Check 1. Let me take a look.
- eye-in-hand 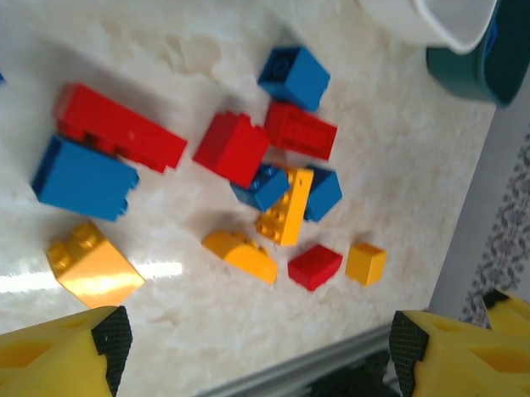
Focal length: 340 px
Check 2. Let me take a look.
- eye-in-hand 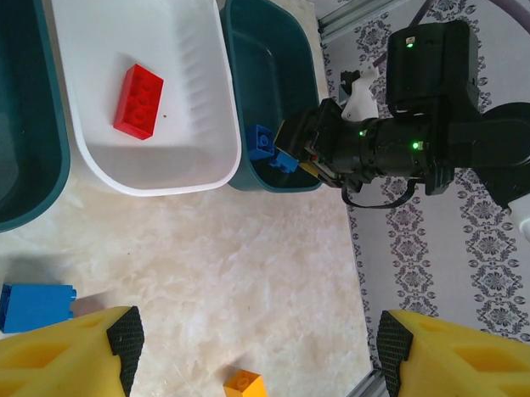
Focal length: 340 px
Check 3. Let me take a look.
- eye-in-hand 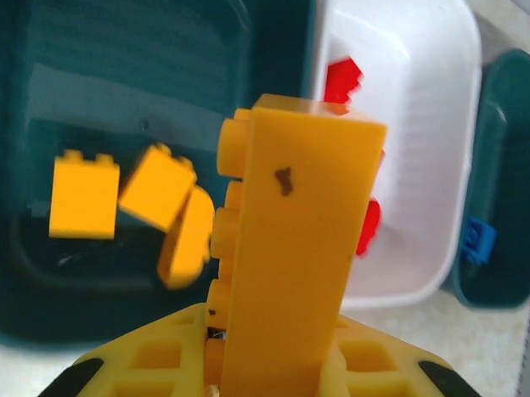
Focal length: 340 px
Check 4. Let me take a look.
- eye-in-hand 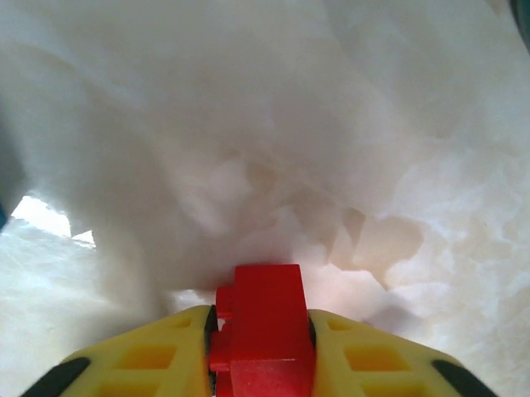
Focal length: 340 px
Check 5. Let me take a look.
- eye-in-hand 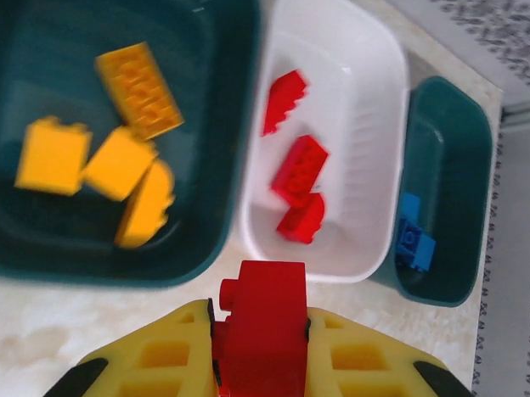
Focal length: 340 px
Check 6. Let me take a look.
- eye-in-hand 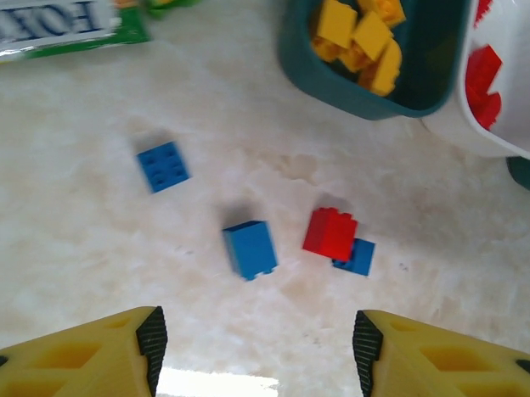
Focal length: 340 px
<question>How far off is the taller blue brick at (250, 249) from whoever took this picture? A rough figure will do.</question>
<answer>About 0.26 metres</answer>
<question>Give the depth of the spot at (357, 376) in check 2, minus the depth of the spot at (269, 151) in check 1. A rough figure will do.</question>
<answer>0.30 metres</answer>
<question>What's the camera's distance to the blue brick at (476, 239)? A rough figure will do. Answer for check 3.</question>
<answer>About 0.34 metres</answer>
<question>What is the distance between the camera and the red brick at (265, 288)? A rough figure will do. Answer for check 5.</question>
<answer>About 0.08 metres</answer>
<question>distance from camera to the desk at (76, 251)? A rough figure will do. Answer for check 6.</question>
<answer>About 0.24 metres</answer>
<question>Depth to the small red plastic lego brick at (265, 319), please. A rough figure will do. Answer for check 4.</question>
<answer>About 0.08 metres</answer>
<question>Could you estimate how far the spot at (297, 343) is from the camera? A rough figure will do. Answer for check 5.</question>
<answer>About 0.07 metres</answer>
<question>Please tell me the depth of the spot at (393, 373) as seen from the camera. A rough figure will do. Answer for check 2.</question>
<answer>About 0.08 metres</answer>
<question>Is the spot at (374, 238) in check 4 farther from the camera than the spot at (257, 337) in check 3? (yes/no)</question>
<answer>Yes</answer>
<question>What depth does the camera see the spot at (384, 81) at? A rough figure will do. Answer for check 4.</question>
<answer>About 0.09 metres</answer>
